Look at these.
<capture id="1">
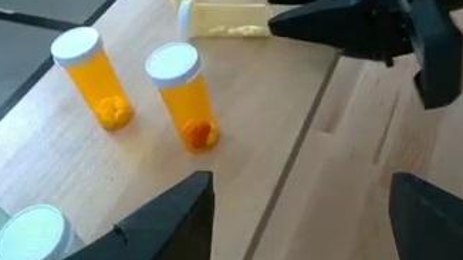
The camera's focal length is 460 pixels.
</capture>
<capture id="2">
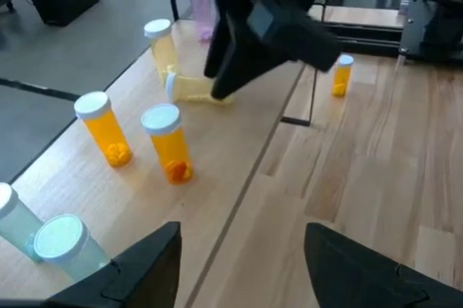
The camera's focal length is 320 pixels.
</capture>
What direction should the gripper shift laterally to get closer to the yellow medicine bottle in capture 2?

left

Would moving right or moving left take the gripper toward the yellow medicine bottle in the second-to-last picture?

left

